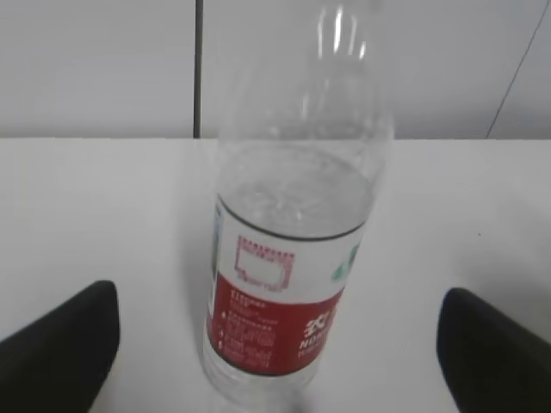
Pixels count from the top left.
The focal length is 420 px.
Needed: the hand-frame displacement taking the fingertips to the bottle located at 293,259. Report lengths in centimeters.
0.3 cm right, then 0.1 cm up, then 3.1 cm forward
